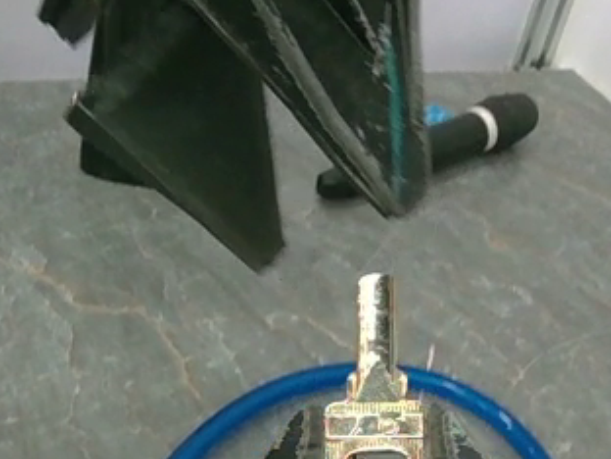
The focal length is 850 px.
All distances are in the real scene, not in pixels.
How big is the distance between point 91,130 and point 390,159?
0.368ft

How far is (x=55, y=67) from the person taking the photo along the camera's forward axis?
0.770 meters

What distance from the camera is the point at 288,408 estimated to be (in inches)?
17.98

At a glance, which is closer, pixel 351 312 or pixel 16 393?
pixel 16 393

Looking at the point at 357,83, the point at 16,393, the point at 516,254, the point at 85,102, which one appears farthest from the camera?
the point at 516,254

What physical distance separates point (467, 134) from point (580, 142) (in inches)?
6.04

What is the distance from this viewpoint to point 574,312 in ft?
1.851

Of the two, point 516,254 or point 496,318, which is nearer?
point 496,318

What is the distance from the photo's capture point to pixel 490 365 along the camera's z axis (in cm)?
50.7

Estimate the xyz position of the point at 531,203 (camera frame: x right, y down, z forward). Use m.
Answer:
(0.181, -0.020, 0.668)

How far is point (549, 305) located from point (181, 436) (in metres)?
0.272

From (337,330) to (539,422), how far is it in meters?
0.132

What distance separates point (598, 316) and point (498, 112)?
211 millimetres

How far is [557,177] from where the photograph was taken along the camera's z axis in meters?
0.711

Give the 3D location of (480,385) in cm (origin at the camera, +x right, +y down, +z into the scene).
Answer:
(10.5, 9.3, 49.3)

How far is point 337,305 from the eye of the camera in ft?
1.742

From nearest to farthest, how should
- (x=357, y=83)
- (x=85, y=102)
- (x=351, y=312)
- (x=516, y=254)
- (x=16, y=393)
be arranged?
(x=357, y=83)
(x=85, y=102)
(x=16, y=393)
(x=351, y=312)
(x=516, y=254)

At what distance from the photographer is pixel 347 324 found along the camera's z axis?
519 millimetres

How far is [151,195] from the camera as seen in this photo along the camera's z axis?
1.953 feet

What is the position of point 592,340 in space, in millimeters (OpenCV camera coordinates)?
(191, 73, 544)

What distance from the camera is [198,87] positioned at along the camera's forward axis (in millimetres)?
279

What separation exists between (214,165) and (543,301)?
1.166 ft
